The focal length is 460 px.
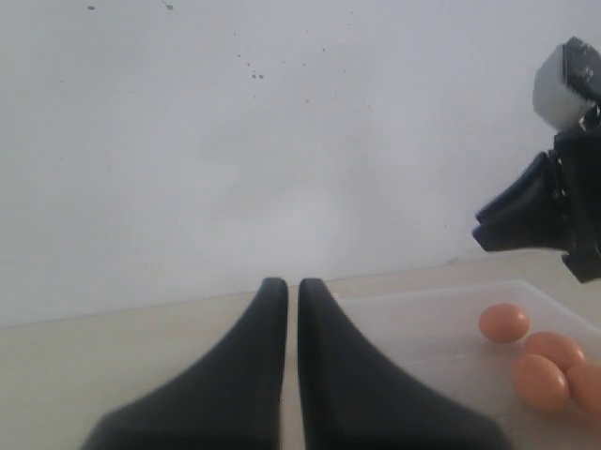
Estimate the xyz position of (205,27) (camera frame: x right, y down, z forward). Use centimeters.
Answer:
(-12.5, -23.6, 62.2)

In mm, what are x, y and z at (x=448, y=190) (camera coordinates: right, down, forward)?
(235, -21, 727)

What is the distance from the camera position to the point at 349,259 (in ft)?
2.402

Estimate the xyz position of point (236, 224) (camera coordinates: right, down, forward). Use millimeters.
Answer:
(-94, 30, 690)

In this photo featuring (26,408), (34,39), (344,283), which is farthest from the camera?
(344,283)

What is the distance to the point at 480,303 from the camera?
1.875 ft

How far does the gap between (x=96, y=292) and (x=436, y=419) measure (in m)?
0.711

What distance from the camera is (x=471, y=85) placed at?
0.690m

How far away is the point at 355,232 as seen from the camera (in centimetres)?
72.2

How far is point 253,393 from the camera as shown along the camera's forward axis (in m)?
0.067

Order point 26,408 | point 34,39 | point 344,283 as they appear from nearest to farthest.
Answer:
point 26,408 < point 34,39 < point 344,283

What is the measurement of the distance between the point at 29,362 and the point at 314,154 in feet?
1.514

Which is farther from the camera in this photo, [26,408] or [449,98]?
[449,98]

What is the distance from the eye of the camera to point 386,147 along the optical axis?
0.694m

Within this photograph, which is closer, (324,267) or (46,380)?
(46,380)

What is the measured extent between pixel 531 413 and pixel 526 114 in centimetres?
46.2

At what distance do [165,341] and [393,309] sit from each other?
0.298 meters

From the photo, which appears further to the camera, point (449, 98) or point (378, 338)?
point (449, 98)

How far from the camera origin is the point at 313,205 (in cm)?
69.9

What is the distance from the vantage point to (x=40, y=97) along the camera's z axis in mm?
612

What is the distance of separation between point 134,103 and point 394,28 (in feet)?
1.230

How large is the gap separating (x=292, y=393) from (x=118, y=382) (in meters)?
0.208

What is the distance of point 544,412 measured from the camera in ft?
1.366
